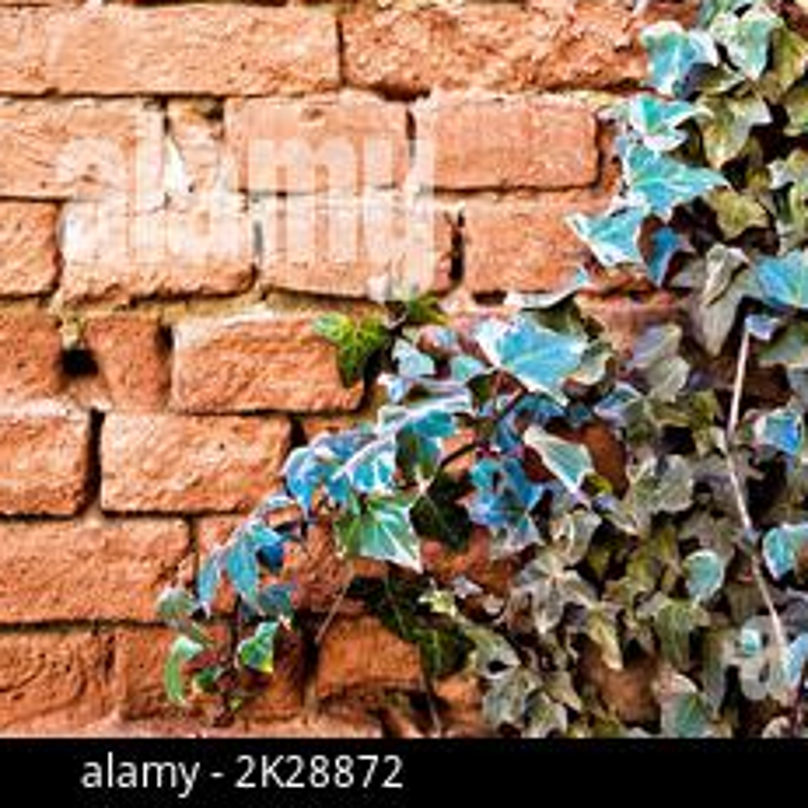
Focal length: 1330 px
The ivy stem at x=743, y=498 width?
0.007 metres
how far away is the ivy stem at x=743, y=498 from the camera in this shot
A. 1.385 metres
B. 2.273 metres
C. 0.514 metres
D. 0.844 metres
D. 0.844 metres
